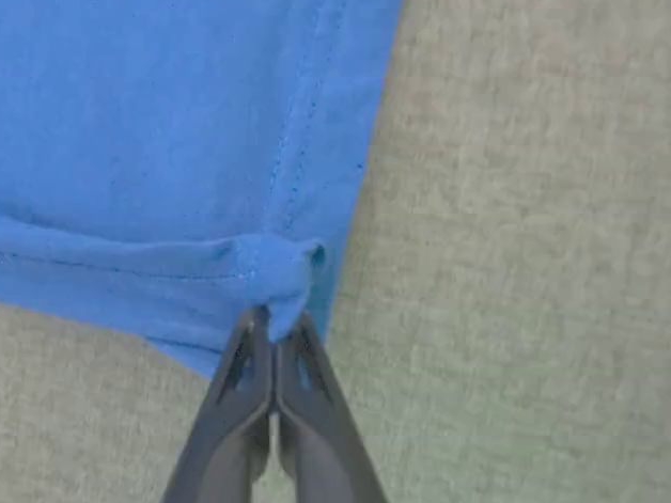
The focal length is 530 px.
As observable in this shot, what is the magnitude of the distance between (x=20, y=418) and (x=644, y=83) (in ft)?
0.522

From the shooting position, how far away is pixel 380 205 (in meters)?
0.117

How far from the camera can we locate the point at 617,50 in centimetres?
12.1

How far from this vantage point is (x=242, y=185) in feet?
0.389

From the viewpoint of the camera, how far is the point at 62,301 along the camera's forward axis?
11.6 centimetres

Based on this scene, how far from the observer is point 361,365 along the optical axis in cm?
11.6

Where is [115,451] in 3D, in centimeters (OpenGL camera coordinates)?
(-5.2, -4.7, -11.6)

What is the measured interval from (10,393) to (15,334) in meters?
0.015

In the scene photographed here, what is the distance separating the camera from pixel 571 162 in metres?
0.118

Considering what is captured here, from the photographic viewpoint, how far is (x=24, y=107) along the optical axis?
0.387ft

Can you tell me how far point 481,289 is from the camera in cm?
11.6

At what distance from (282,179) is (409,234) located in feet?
0.100

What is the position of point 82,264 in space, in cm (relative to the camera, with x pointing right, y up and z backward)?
(-5.8, -0.3, -11.6)

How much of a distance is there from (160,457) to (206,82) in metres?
0.087

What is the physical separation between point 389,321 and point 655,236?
0.058 m

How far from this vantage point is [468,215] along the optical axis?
0.117 m

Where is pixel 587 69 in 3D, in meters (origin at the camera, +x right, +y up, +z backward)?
(0.053, 0.038, -0.120)

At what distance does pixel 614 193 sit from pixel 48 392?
0.440 feet
